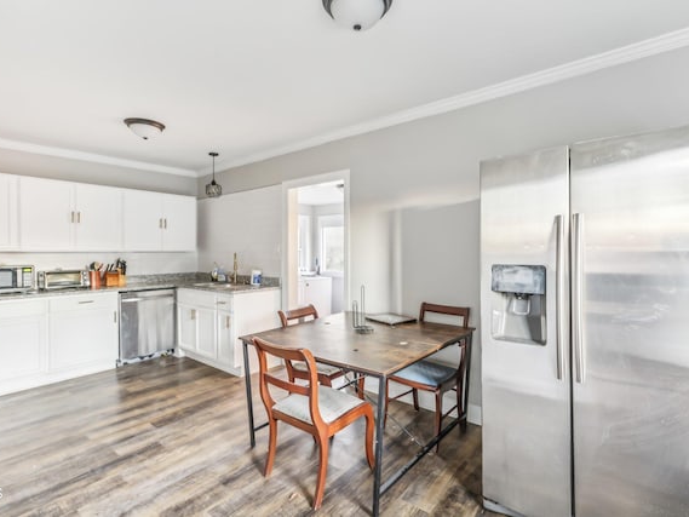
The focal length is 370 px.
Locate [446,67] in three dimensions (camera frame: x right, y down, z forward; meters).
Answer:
(0.66, -1.24, 2.39)

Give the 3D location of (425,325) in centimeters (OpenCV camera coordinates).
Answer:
(63, 52, 287)

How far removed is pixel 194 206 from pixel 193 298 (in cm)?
150

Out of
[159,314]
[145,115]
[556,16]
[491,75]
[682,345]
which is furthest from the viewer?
[159,314]

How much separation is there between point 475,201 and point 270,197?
249 cm

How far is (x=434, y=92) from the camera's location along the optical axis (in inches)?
108

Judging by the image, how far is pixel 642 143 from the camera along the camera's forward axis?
153 centimetres

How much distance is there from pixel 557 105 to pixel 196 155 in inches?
155

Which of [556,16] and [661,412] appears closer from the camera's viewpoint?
[661,412]

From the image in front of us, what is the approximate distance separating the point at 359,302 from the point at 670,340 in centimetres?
234

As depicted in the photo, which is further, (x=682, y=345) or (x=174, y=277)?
(x=174, y=277)

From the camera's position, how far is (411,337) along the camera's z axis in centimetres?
248

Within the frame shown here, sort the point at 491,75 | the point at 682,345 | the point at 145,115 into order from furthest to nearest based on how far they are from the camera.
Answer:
the point at 145,115
the point at 491,75
the point at 682,345

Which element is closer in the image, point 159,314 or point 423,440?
point 423,440

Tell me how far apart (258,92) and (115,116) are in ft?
4.75

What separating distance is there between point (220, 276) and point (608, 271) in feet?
14.4

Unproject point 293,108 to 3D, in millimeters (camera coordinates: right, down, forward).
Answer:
(-424, -1252, 3081)

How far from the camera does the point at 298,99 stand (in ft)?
9.54

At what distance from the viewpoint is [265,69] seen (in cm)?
243

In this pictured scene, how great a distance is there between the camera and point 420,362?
2.76 metres

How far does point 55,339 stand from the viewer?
148 inches

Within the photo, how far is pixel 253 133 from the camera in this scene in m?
3.75

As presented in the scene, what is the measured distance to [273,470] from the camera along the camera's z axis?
2268 millimetres
